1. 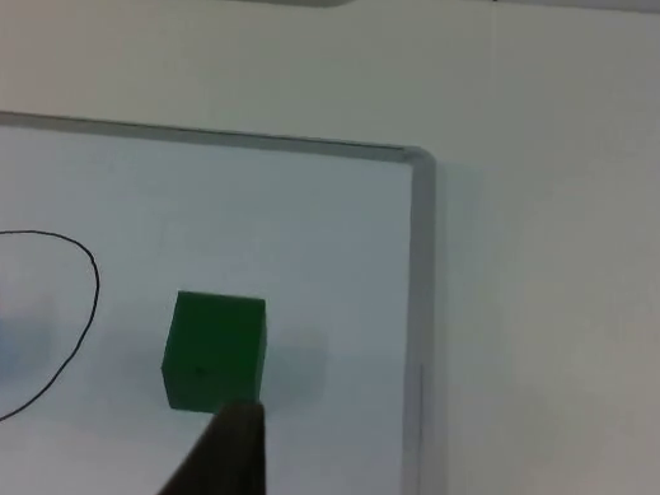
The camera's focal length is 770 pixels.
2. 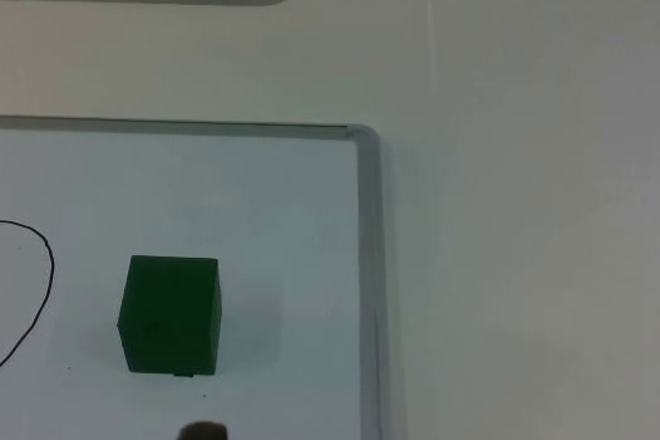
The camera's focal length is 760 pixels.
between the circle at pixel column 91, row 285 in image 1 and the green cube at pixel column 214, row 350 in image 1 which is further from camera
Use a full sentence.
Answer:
Measured from the camera, the farther of the circle at pixel column 91, row 285 in image 1 and the green cube at pixel column 214, row 350 in image 1 is the circle.
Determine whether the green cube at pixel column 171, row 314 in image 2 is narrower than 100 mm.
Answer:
Yes.
